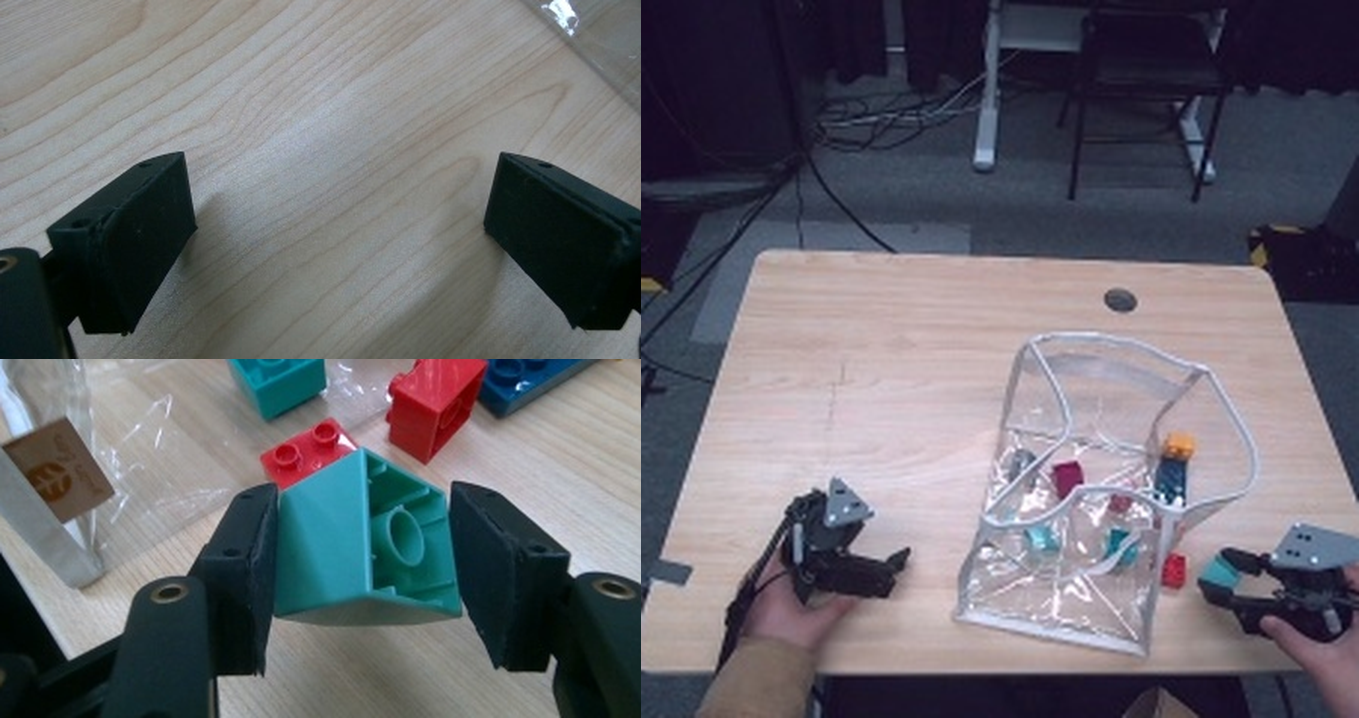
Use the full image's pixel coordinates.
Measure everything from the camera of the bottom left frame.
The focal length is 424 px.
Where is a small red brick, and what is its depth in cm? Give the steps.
Pixel: (305, 451)
Edges: (269, 473), (342, 433)
Apparent span = sqrt((342 - 269)**2 + (473 - 433)**2) = 83 px
Real span ~ 2.9 cm
Depth = focal length * real span / apparent span = 424 * 2.9 / 83 = 14.8 cm
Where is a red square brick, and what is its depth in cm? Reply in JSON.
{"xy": [437, 398], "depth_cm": 14.3}
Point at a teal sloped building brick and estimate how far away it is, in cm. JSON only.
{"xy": [364, 543], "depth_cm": 6.9}
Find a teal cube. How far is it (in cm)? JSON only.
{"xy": [276, 365], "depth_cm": 16.9}
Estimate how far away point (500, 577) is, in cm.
7.3
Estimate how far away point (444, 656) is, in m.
0.131
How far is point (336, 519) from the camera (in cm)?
7.5
